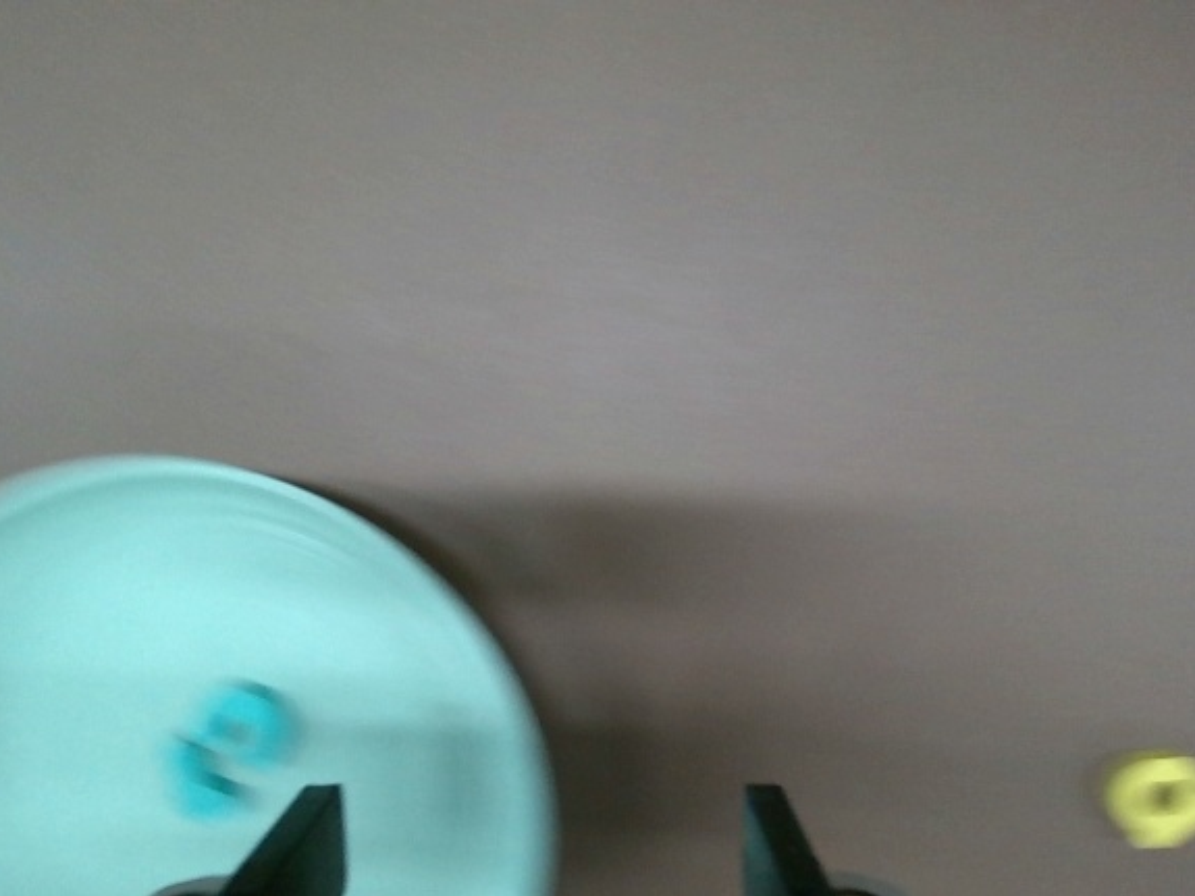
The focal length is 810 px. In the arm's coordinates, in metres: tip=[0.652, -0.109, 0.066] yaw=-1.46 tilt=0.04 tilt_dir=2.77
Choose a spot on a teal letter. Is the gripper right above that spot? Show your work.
Teal letter: pixel (229, 745)
Going straight down, the gripper lands at: (565, 687)
Gap right in the picture: about -0.098 m
Gap up in the picture: about -0.015 m
Picture right, in the arm's axes = (cos(yaw), sin(yaw)) = (cos(-1.46), sin(-1.46)) = (0.111, -0.994)
Picture up, in the arm's axes = (-sin(yaw), cos(yaw)) = (0.994, 0.111)
Move = gap right * picture right + gap up * picture up = -0.098 * (0.111, -0.994) + (-0.015) * (0.994, 0.111) = (-0.026, 0.096) m
Goal = tip + move = (0.652, -0.109) + (-0.026, 0.096) = (0.626, -0.013) m
Distance to move = sqrt((-0.026)^2 + 0.096^2) = 0.099 m
Lined up (within 0.02 m)? 0.099 >= 0.02, so no
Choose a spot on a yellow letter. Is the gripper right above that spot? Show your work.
Yellow letter: pixel (1166, 797)
Going straight down, the gripper lands at: (565, 687)
Gap right in the picture: about 0.176 m
Gap up in the picture: about -0.035 m
Picture right, in the arm's axes = (cos(yaw), sin(yaw)) = (cos(-1.46), sin(-1.46)) = (0.111, -0.994)
Picture up, in the arm's axes = (-sin(yaw), cos(yaw)) = (0.994, 0.111)
Move = gap right * picture right + gap up * picture up = 0.176 * (0.111, -0.994) + (-0.035) * (0.994, 0.111) = (-0.015, -0.179) m
Goal = tip + move = (0.652, -0.109) + (-0.015, -0.179) = (0.637, -0.288) m
Distance to move = sqrt((-0.015)^2 + (-0.179)^2) = 0.180 m
Lined up (within 0.02 m)? 0.180 >= 0.02, so no
